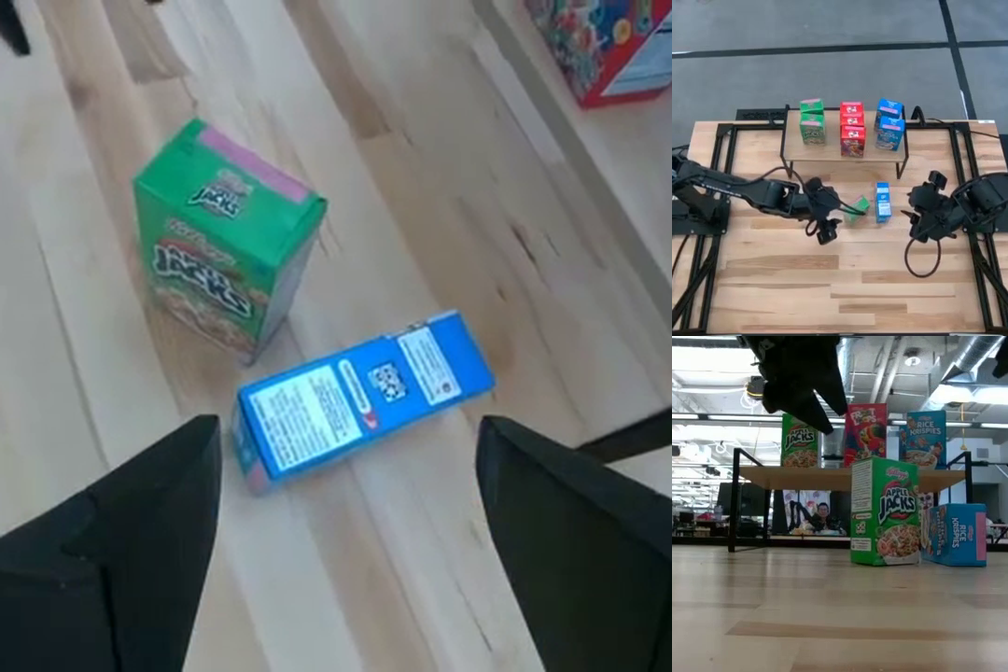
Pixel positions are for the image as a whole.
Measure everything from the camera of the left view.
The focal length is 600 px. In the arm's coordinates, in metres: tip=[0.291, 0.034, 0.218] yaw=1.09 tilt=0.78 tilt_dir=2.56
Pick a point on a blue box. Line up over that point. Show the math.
Blue box: at (355, 396)
Where the gripper would land: (272, 552)
Offset right in the picture ≈ 0.034 m
Offset up in the picture ≈ 0.063 m
Picture right, in the arm's axes = (cos(yaw), sin(yaw)) = (cos(1.09), sin(1.09)) = (0.462, 0.887)
Picture up, in the arm's axes = (-sin(yaw), cos(yaw)) = (-0.887, 0.462)
Move = offset right × picture right + offset up × picture up = 0.034 × (0.462, 0.887) + 0.063 × (-0.887, 0.462) = (-0.040, 0.059) m
Goal = tip + move = (0.291, 0.034) + (-0.040, 0.059) = (0.251, 0.093) m
Length of the move = √((-0.040)² + 0.059²) = 0.071 m
Lined up before moving (within 0.02 m)? 0.071 ≥ 0.02, so no
